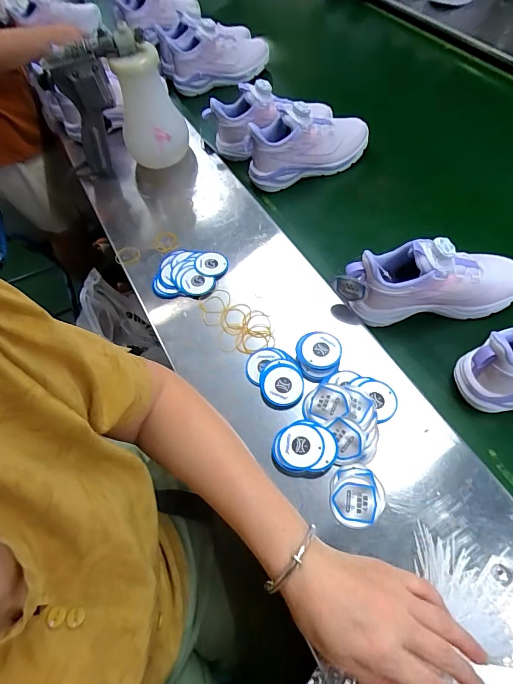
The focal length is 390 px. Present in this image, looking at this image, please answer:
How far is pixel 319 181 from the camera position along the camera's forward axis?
678 mm

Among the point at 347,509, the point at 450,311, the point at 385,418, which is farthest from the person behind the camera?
the point at 450,311

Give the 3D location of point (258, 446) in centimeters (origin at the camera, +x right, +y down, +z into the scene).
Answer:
(0.2, 11.5, 43.2)

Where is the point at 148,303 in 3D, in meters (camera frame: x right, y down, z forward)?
(-0.152, -0.055, 0.551)

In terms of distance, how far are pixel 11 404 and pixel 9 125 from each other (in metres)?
0.878

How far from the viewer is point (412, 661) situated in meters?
0.273

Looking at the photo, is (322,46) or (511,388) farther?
(322,46)

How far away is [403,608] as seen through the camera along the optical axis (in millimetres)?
295

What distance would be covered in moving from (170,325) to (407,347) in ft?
1.049

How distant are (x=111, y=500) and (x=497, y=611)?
340 millimetres

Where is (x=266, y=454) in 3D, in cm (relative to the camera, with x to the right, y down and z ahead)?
(1.1, 12.3, 42.7)

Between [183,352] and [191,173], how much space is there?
360 millimetres

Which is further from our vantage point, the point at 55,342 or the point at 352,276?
the point at 352,276

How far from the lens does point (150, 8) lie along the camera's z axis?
0.865m

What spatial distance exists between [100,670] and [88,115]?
68.4 cm

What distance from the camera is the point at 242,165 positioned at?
0.706 meters

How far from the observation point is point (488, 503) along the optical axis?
0.387 m

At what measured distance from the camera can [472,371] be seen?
0.433 meters

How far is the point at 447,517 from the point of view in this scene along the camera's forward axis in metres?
0.383

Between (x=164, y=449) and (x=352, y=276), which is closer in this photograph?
(x=164, y=449)

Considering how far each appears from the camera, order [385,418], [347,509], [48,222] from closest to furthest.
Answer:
1. [347,509]
2. [385,418]
3. [48,222]

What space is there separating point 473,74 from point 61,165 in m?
0.949

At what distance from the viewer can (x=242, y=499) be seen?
33.6 cm
